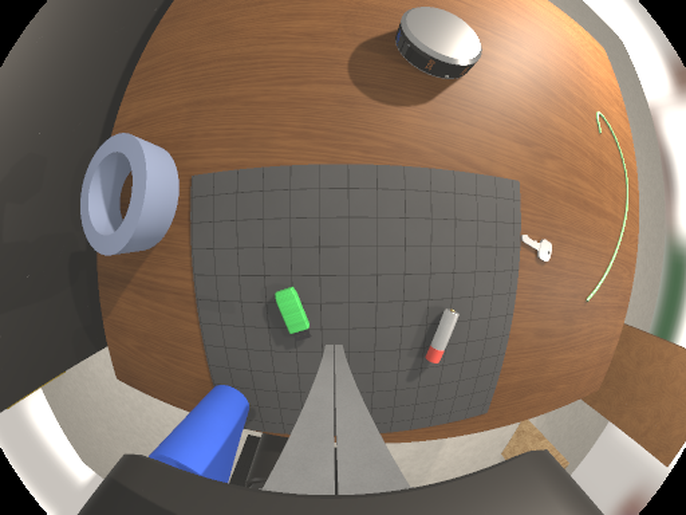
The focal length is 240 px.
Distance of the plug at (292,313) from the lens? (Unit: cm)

Estimated at 19.3 centimetres.

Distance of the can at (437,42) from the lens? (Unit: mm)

146 millimetres.

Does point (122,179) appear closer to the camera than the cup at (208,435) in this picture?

no

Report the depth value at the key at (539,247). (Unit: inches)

About 8.0 inches from the camera.

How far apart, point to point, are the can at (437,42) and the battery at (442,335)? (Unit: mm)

approx 266 millimetres

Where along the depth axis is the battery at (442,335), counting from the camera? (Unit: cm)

Depth: 19.5 centimetres.

